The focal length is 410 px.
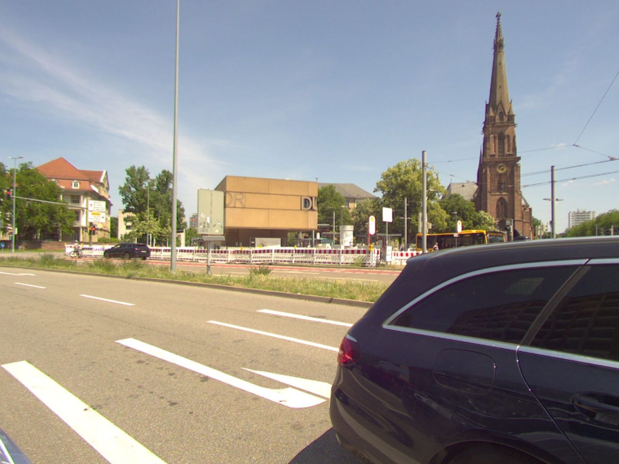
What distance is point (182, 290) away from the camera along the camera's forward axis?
1248 centimetres

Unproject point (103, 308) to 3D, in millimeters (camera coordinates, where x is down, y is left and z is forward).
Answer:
(1648, 4579, 9112)

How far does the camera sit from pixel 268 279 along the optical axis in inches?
558

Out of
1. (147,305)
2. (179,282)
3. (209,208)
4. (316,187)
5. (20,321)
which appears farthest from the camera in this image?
(316,187)

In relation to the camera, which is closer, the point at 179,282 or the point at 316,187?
the point at 179,282

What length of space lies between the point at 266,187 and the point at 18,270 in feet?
69.5

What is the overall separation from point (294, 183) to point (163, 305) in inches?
1237

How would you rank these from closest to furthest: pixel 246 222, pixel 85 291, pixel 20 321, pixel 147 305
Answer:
pixel 20 321 → pixel 147 305 → pixel 85 291 → pixel 246 222

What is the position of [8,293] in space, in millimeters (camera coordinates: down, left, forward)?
(1789, 9069, 12466)

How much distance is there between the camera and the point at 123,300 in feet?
34.3

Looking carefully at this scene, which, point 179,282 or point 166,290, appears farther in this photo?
point 179,282

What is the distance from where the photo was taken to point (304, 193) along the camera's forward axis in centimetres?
4069

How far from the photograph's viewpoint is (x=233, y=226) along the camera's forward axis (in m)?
38.1

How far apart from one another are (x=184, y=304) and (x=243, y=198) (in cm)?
2955

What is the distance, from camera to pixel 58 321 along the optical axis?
7.76m

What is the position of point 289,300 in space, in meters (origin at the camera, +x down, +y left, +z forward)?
(1.64, 0.51, 10.02)

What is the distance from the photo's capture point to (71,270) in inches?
840

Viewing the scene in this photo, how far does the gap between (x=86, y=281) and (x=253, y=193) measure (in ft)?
78.1

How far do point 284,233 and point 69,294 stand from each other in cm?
3232

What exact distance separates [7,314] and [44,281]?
338 inches

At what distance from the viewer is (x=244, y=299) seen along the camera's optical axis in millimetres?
10454

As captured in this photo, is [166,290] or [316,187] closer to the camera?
[166,290]

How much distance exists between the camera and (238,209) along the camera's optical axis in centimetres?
3844
